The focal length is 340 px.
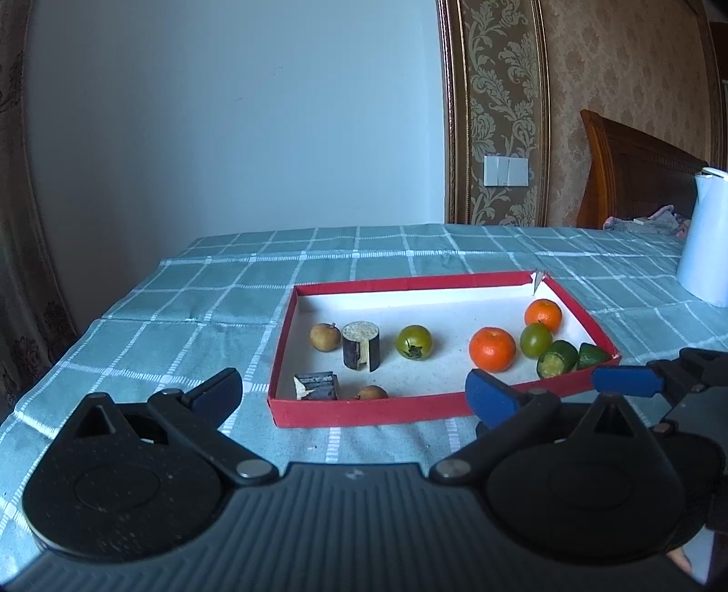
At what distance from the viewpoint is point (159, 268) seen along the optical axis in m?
0.578

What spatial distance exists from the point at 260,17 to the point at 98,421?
98.1 centimetres

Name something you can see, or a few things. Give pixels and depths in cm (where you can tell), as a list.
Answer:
- wooden headboard [637,182]
- white jug [703,237]
- red-rimmed tray [364,412]: 23.8 cm
- tablecloth [205,310]: 42.1 cm

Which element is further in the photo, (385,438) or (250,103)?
(250,103)

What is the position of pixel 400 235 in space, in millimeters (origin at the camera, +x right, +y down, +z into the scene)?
(91, -103, 658)

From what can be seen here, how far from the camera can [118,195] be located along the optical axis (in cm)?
76.3

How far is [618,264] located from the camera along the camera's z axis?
503mm

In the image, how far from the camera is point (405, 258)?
55.7 centimetres

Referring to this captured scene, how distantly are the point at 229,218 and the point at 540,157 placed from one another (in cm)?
97.0

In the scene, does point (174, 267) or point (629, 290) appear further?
point (174, 267)

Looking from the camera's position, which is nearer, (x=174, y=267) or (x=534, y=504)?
(x=534, y=504)

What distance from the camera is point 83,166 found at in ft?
2.274

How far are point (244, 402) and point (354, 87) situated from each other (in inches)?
32.75

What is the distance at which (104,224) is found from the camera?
30.66 inches

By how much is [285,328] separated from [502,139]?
0.882 m

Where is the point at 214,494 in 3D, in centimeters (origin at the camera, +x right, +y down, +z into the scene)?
(-2.5, 3.7, 5.0)

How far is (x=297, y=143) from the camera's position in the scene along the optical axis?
2.745 ft

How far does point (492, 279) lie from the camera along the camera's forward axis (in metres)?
0.406
